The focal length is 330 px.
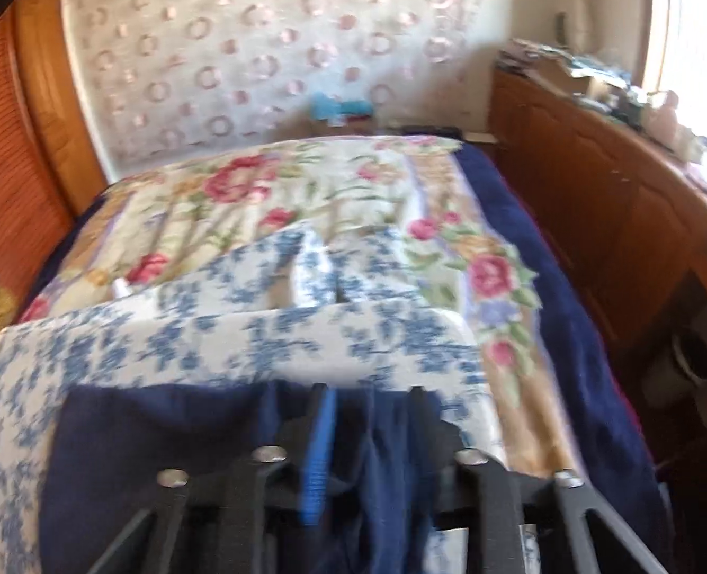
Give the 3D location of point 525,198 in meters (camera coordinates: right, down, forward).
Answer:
(0.859, -0.462, 1.445)

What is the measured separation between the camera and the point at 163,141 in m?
1.612

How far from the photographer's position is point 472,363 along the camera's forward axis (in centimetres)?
19.4

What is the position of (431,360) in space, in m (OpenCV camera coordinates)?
(0.049, 0.046, 0.198)

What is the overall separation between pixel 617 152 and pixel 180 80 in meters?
2.063

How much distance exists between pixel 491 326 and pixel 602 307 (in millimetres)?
821

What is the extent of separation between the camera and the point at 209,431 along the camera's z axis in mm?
160

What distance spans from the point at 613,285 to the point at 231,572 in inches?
50.59

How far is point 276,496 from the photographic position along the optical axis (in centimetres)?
6.2

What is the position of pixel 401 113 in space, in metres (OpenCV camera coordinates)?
(0.259, -0.984, 1.643)

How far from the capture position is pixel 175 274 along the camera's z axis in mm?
658

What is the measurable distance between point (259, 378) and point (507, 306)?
0.501m

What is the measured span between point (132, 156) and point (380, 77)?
158.6 cm

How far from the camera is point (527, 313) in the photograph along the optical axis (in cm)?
54.3

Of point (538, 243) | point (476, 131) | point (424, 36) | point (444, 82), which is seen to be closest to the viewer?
point (538, 243)

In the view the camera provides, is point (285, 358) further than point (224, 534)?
Yes

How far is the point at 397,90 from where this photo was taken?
1.549 meters

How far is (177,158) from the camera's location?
5.593 feet

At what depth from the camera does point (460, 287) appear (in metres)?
0.603

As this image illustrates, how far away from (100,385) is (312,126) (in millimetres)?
1686

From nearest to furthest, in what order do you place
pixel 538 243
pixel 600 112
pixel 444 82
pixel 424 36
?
pixel 538 243 < pixel 600 112 < pixel 424 36 < pixel 444 82

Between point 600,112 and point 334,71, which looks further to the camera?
point 334,71
